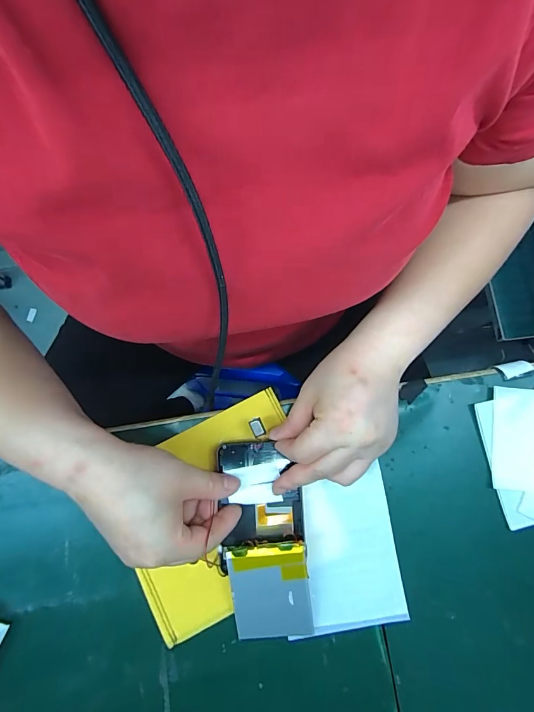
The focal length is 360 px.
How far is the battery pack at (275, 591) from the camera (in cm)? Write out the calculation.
Opposite edges: (261, 545), (272, 638)
True size ~ 7.5 cm
Apparent size = sqrt((272 - 261)**2 + (638 - 545)**2) = 94 px
Depth = focal length * true size / apparent size = 360 * 7.5 / 94 = 28.7 cm
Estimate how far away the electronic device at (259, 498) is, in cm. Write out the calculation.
Opposite edges: (258, 441), (258, 543)
True size ~ 8.8 cm
Apparent size = 543 - 441 = 102 px
Depth = focal length * true size / apparent size = 360 * 8.8 / 102 = 31.1 cm
